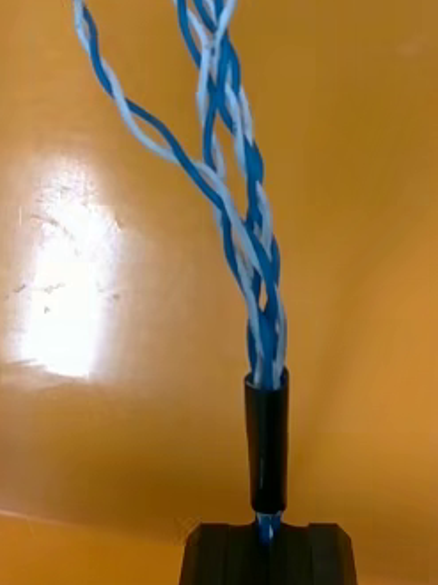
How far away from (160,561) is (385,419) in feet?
0.227

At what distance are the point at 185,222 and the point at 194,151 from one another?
0.64 inches

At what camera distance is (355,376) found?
0.549 ft

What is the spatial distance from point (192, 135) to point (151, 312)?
43 mm

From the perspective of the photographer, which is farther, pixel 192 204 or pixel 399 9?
pixel 192 204

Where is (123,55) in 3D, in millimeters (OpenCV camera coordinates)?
(-19, -46, 133)

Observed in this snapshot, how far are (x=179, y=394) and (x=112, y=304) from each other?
0.093 feet

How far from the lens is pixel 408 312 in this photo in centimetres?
15.8

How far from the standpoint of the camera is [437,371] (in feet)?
0.544

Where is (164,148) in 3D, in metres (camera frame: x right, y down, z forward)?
(-0.011, -0.030, 0.142)

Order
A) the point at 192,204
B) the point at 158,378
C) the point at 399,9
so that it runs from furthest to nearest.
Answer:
the point at 158,378
the point at 192,204
the point at 399,9

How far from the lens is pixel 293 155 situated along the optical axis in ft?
0.463

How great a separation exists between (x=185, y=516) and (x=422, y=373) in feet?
0.238

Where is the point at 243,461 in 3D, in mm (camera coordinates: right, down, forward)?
(7, 42, 181)

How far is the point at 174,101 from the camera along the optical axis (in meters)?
0.137

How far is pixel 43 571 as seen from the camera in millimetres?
181

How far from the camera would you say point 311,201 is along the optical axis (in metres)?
0.146

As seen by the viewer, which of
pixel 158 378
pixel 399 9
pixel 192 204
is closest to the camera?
pixel 399 9

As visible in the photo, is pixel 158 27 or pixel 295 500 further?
pixel 295 500

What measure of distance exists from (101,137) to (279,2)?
0.146 ft

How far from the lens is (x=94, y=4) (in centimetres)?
12.9

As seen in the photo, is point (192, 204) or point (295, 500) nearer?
point (192, 204)

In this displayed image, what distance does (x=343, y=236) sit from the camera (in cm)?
15.0
